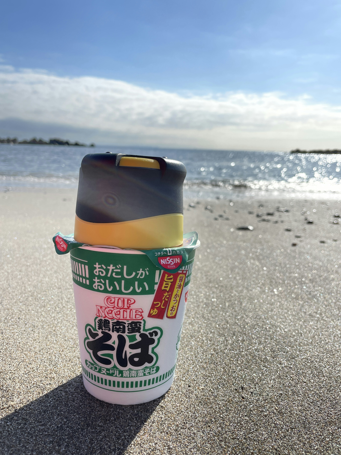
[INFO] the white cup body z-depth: 26.0 centimetres
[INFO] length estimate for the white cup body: 10.6 centimetres
